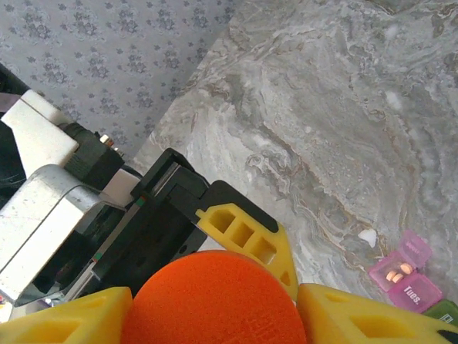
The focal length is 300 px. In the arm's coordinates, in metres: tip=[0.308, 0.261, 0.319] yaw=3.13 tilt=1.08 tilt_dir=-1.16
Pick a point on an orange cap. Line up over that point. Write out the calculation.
Orange cap: pixel (215, 312)
Where the gripper would land: (215, 299)
Error right in the picture ≈ 0.009 m
Error up in the picture ≈ -0.005 m
Picture right, in the arm's axes = (cos(yaw), sin(yaw)) = (cos(3.13), sin(3.13)) = (-1.000, 0.012)
Picture up, in the arm's axes = (-sin(yaw), cos(yaw)) = (-0.012, -1.000)
Move = error right × picture right + error up × picture up = 0.009 × (-1.000, 0.012) + (-0.005) × (-0.012, -1.000) = (-0.009, 0.005) m
New position = tip + move = (0.308, 0.261) + (-0.009, 0.005) = (0.299, 0.266) m
Distance to move = √((-0.009)² + 0.005²) = 0.010 m
Already lined up (within 0.02 m)? 0.010 < 0.02, so yes
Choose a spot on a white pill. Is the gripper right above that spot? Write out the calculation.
White pill: pixel (366, 237)
Where the gripper would land: (215, 299)
Error right in the picture ≈ -0.004 m
Error up in the picture ≈ 0.098 m
Picture right, in the arm's axes = (cos(yaw), sin(yaw)) = (cos(3.13), sin(3.13)) = (-1.000, 0.012)
Picture up, in the arm's axes = (-sin(yaw), cos(yaw)) = (-0.012, -1.000)
Move = error right × picture right + error up × picture up = -0.004 × (-1.000, 0.012) + 0.098 × (-0.012, -1.000) = (0.003, -0.098) m
New position = tip + move = (0.308, 0.261) + (0.003, -0.098) = (0.311, 0.163) m
Distance to move = √(0.003² + (-0.098)²) = 0.098 m
Lined up (within 0.02 m)? 0.098 ≥ 0.02, so no
